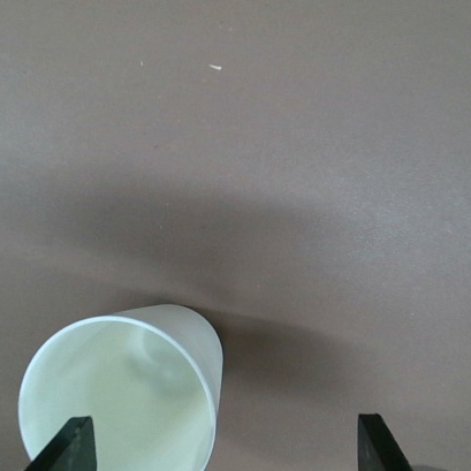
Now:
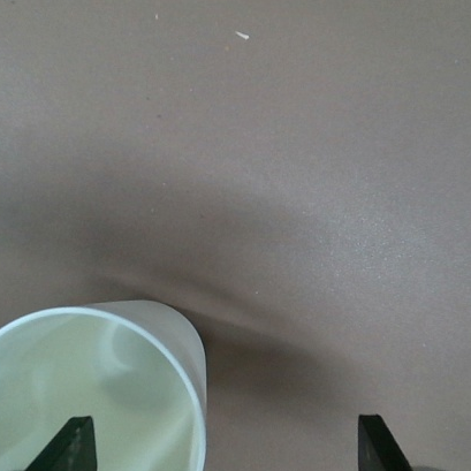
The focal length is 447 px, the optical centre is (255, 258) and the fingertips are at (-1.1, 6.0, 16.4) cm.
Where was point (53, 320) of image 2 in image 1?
[91, 328]
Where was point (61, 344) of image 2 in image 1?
[100, 348]
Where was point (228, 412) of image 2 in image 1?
[247, 391]
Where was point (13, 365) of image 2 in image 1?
[63, 368]
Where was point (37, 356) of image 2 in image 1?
[82, 358]
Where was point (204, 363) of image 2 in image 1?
[220, 354]
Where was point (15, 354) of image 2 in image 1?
[64, 358]
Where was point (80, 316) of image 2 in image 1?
[112, 323]
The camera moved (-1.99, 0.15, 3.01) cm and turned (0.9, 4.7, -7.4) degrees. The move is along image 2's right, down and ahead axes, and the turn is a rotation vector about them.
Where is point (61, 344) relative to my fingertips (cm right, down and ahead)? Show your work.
In image 1: (100, 348)
Lens distortion: small
Without the rotation = (100, 348) rotated by (-0.9, -4.7, 7.4) degrees = (46, 335)
Parallax in x = 46 - 61 = -15 px
Pixels from centre = 46 - 255 = -209 px
Depth = (focal length * move right - pixels from centre * move ahead) / parallax = (447 * (-1.99) - (-209) * 3.01) / (-15) = (-889.53 - (-629.09)) / (-15) = -260.44 / (-15) = 17.4 cm
Right of the camera = (x - centre x) * depth / focal length = (61 - 255) * 17.4 / 447 = -7.6 cm
Down from the camera = (y - centre y) * depth / focal length = (344 - 258) * 17.4 / 447 = 3.3 cm
From the fingertips = (right, down, depth) - fingertips = (-7.6, 3.3, 17.4) - (-1.1, 6.0, 16.4) = (-6.5, -2.7, 1.0) cm
Would the fingertips close on that exact spot? no
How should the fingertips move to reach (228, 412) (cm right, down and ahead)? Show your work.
In image 1: (247, 391)
Lens distortion: small
Without the rotation = (247, 391) rotated by (-0.9, -4.7, 7.4) degrees = (192, 395)
Parallax in x = 192 - 228 = -36 px
Pixels from centre = 192 - 255 = -63 px
Depth = (focal length * move right - pixels from centre * move ahead) / parallax = (447 * (-1.99) - (-63) * 3.01) / (-36) = (-889.53 - (-189.63)) / (-36) = -699.9 / (-36) = 19.4 cm
Right of the camera = (x - centre x) * depth / focal length = (228 - 255) * 19.4 / 447 = -1.2 cm
Down from the camera = (y - centre y) * depth / focal length = (412 - 258) * 19.4 / 447 = 6.7 cm
From the fingertips = (right, down, depth) - fingertips = (-1.2, 6.7, 19.4) - (-1.1, 6.0, 16.4) = (-0.1, 0.7, 3.0) cm
Would the fingertips close on that exact spot? no
